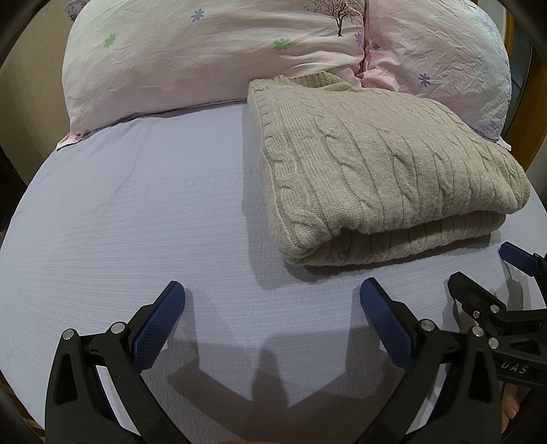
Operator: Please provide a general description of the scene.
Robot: A folded, cable-patterned knitted item lies on a smooth, pale sheet, with light pillows decorated with small printed motifs behind it. Black gripper parts extend into the view from the lower edge and the right side.
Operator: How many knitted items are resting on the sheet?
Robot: One knitted item.
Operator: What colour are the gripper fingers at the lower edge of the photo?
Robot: The gripper fingers are black.
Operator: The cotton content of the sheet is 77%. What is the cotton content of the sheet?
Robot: 77%
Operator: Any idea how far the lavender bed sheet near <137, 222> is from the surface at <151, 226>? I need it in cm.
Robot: 1.6 centimetres
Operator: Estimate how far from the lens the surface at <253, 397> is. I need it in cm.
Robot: 8.2 centimetres
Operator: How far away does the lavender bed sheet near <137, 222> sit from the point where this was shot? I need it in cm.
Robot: 14.1 centimetres
